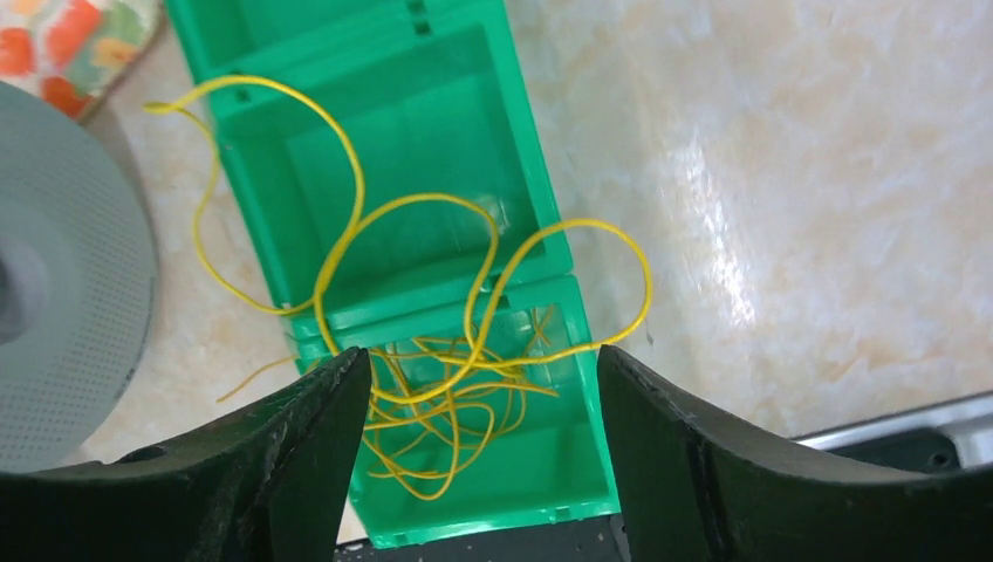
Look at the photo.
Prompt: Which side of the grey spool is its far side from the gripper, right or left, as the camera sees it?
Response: left

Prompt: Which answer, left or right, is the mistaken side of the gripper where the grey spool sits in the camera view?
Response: right

